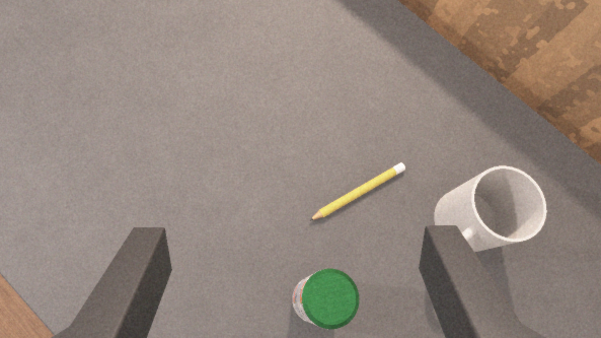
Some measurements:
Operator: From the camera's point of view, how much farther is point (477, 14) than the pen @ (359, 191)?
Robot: My estimate is 15.1 centimetres.
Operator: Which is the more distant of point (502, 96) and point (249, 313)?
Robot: I'd go with point (502, 96).
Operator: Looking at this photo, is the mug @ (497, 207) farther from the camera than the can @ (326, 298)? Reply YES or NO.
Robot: YES
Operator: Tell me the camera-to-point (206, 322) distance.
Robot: 50.4 centimetres, roughly.
